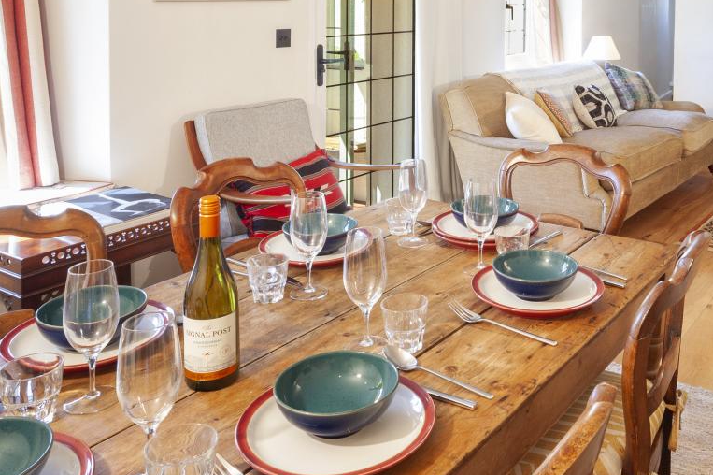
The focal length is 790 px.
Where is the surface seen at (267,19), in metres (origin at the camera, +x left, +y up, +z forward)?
(0.45, 1.14, 4.15)

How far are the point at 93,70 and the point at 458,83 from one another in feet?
8.13

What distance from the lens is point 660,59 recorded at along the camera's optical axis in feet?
29.5

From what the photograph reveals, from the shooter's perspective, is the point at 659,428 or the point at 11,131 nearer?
the point at 659,428

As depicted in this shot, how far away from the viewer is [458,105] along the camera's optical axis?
511 cm

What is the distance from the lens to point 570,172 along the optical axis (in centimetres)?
453

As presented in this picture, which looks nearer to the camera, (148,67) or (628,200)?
(628,200)

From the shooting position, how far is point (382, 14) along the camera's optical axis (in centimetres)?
491

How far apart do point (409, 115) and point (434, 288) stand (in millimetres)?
3588

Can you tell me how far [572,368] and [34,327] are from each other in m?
1.03

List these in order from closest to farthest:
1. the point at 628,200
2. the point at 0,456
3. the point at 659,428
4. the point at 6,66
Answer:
the point at 0,456 < the point at 659,428 < the point at 628,200 < the point at 6,66

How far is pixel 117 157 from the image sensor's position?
365 centimetres

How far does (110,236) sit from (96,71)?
2.95ft

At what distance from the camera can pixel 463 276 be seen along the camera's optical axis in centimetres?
188

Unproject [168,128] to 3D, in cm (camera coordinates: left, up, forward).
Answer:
(85, 52, 382)

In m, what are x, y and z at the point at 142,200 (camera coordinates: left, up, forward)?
(0.86, 0.16, 3.42)

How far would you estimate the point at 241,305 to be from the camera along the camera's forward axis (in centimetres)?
177

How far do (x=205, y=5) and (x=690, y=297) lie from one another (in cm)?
278

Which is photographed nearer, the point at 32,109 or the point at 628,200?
the point at 628,200

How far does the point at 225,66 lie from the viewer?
13.1ft

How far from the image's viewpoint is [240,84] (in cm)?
409

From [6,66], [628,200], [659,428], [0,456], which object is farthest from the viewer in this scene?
[6,66]

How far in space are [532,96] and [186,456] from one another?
4.80 m
